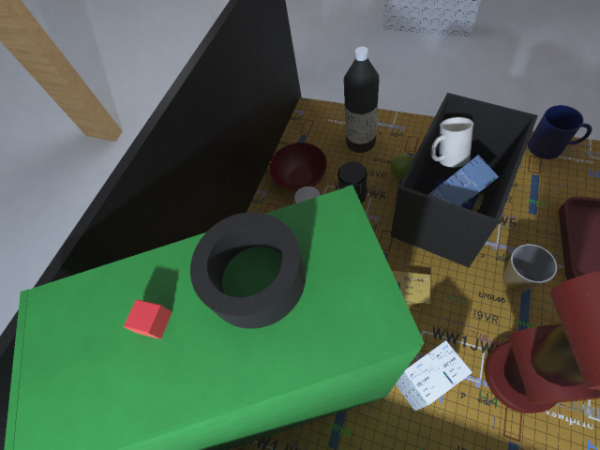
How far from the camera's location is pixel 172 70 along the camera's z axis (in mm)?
2471

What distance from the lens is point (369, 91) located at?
0.926 meters

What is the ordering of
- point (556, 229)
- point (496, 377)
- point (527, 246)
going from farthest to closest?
point (556, 229), point (527, 246), point (496, 377)

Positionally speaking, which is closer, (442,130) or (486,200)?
(442,130)

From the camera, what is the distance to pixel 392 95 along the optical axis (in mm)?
2102

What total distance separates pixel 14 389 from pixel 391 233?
794 millimetres

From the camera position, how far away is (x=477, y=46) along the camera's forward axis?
2.199m

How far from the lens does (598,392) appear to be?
593 millimetres

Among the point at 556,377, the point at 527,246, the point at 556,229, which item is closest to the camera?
the point at 556,377

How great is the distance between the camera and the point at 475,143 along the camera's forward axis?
3.185ft

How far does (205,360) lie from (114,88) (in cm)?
257.6

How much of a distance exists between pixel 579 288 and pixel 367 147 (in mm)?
751

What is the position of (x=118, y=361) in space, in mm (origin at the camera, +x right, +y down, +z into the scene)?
(-187, 141, 389)

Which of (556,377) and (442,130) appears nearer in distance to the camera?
(556,377)

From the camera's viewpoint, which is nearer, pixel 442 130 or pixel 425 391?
pixel 425 391

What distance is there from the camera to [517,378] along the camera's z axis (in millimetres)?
702

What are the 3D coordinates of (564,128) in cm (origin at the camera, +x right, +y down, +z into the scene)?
(70.9, -25.7, 101.1)

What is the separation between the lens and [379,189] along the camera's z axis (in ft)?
3.446

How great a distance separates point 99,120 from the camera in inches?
81.74

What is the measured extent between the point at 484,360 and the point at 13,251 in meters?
2.175

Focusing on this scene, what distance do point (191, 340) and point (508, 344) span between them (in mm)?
685

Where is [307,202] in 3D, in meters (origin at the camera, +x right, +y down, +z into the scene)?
(0.008, -0.026, 0.452)

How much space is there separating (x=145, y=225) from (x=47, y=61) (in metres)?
1.581
